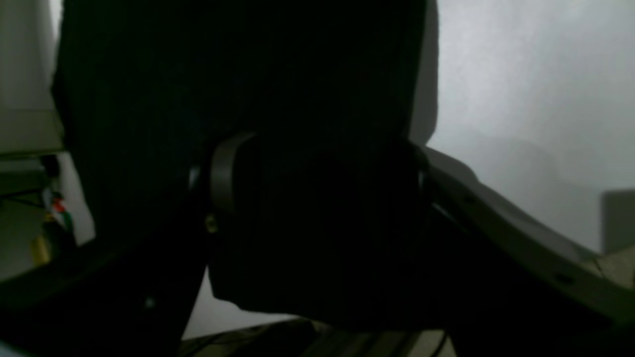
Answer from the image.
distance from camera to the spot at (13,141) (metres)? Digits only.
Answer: 0.544
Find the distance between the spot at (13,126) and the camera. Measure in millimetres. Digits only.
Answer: 546
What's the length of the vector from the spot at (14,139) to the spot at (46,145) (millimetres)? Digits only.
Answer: 51
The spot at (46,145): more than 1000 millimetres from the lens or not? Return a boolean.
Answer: False
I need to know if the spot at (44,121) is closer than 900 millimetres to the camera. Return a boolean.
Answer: True
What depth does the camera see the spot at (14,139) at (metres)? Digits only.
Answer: 0.546
